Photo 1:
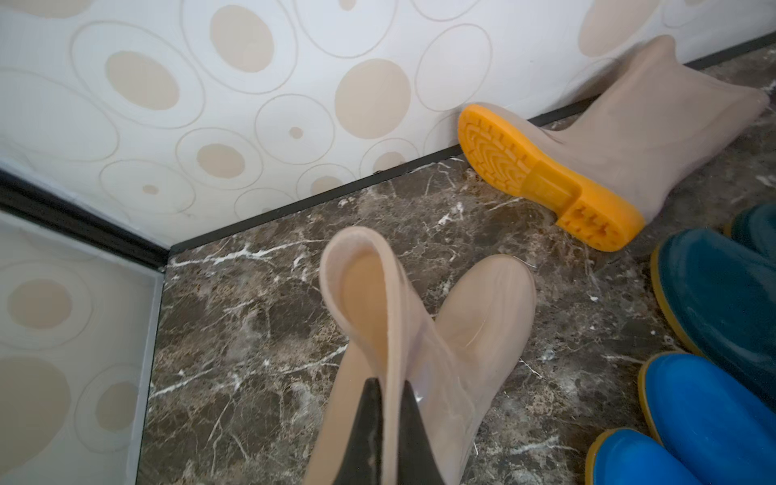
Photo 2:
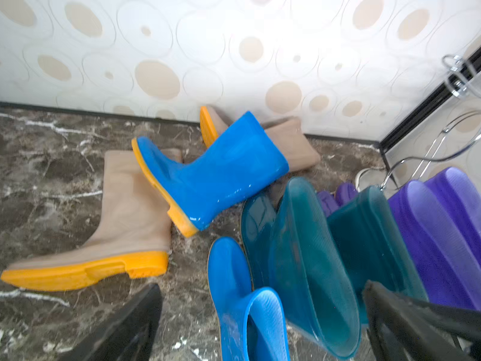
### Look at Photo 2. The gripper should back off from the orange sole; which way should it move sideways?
Right

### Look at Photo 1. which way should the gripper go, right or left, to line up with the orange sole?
Right

